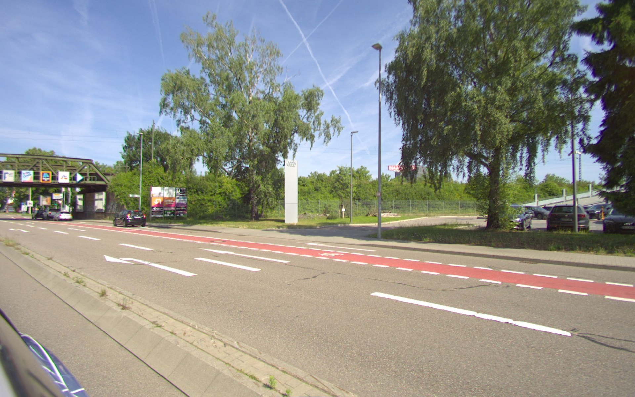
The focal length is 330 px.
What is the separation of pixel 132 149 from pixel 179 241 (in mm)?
59066

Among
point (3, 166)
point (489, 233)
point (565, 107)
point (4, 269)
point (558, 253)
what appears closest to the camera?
point (4, 269)

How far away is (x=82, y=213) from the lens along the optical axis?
54.2 meters

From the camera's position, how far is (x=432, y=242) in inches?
611

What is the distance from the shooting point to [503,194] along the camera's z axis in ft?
56.8

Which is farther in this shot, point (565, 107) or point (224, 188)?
point (224, 188)

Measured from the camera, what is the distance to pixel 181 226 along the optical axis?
30560mm

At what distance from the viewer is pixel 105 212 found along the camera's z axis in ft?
154

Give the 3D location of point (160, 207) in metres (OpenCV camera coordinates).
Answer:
(-17.76, 1.11, 38.59)

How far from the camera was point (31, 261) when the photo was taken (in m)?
7.86

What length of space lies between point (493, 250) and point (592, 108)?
7595mm

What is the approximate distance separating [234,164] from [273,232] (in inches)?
468

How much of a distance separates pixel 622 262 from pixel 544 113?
6372 millimetres

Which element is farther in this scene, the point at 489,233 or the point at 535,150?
the point at 489,233

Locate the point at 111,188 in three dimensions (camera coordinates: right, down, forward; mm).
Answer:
(-27430, -1175, 45070)

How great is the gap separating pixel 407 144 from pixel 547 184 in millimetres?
56318

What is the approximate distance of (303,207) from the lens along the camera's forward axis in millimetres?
46845

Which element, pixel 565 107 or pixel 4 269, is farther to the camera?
pixel 565 107

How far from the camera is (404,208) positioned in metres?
49.7

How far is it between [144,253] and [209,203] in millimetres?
34561

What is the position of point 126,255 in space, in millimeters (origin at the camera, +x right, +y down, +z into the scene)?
(-5882, 1776, 10438)

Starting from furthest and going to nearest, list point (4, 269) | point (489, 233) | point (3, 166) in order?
point (3, 166), point (489, 233), point (4, 269)

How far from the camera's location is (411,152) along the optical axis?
1952 centimetres
